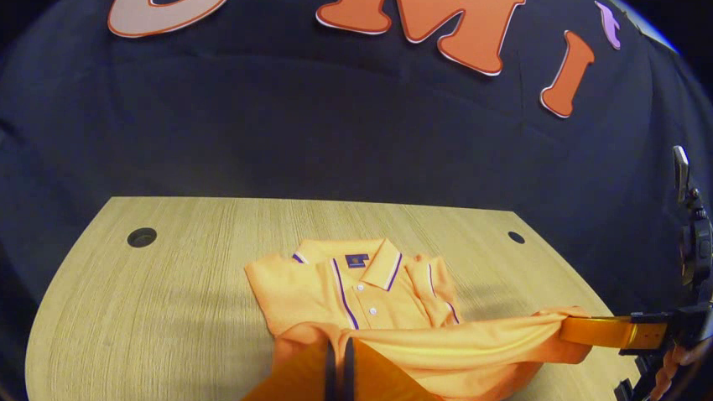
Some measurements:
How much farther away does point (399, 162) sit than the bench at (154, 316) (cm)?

~32.3cm

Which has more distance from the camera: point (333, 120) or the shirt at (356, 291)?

Point (333, 120)

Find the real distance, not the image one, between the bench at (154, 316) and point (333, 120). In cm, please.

~45.1cm

